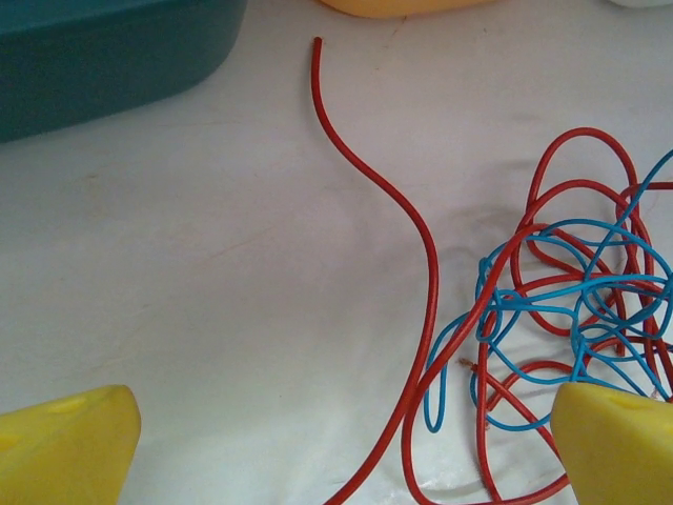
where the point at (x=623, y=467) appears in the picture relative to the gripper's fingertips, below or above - below
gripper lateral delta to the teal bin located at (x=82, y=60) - left: 58 millimeters
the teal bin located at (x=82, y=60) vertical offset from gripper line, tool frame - up: 71 millimeters
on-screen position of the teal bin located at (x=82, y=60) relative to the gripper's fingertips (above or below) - above
